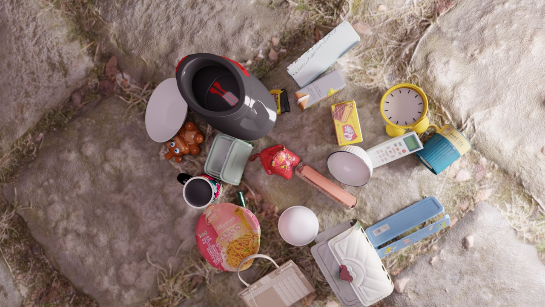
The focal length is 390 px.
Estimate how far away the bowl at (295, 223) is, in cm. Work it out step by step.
Edges: (277, 226), (318, 226)
Real size ≈ 10.9 cm
Size in pixels = 318 - 277 = 41 px
Depth = focal length · real size / size in pixels = 390 · 10.9 / 41 = 103.7 cm
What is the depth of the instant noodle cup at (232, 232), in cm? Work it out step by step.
Edges: (227, 202), (227, 271)
Real size ≈ 18.1 cm
Size in pixels = 271 - 202 = 69 px
Depth = focal length · real size / size in pixels = 390 · 18.1 / 69 = 102.3 cm
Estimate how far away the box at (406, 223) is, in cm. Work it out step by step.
Edges: (372, 244), (444, 208)
Real size ≈ 21.0 cm
Size in pixels = √((444 - 372)² + (244 - 208)²) = 80 px
Depth = focal length · real size / size in pixels = 390 · 21.0 / 80 = 102.4 cm
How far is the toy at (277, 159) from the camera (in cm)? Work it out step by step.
Edges: (255, 153), (290, 179)
Real size ≈ 11.2 cm
Size in pixels = √((290 - 255)² + (179 - 153)²) = 44 px
Depth = focal length · real size / size in pixels = 390 · 11.2 / 44 = 99.3 cm
